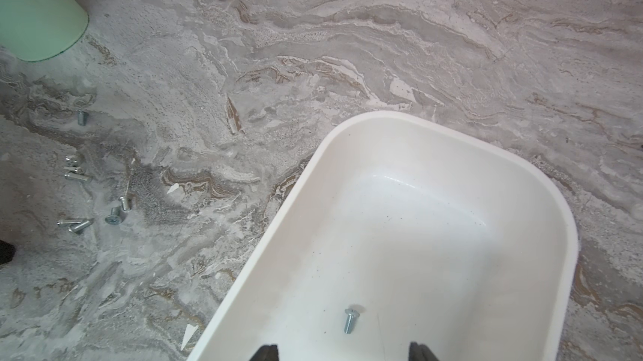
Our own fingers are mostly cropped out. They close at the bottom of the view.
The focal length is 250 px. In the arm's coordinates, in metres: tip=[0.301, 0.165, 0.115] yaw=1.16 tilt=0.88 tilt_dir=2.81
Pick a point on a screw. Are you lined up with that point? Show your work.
Screw: pixel (353, 315)
Going straight down, the gripper lands at: (358, 344)
Offset right in the image: about -0.004 m
Offset up in the image: about 0.019 m
Image right, in the arm's axes = (cos(yaw), sin(yaw)) = (cos(1.16), sin(1.16)) = (0.399, 0.917)
Image up, in the arm's axes = (-sin(yaw), cos(yaw)) = (-0.917, 0.399)
Move = offset right * image right + offset up * image up = -0.004 * (0.399, 0.917) + 0.019 * (-0.917, 0.399) = (-0.019, 0.004) m
Goal = tip + move = (0.301, 0.165) + (-0.019, 0.004) = (0.282, 0.169) m
Distance to move = sqrt((-0.019)^2 + 0.004^2) = 0.019 m
Lined up (within 0.02 m)? 0.019 < 0.02, so yes
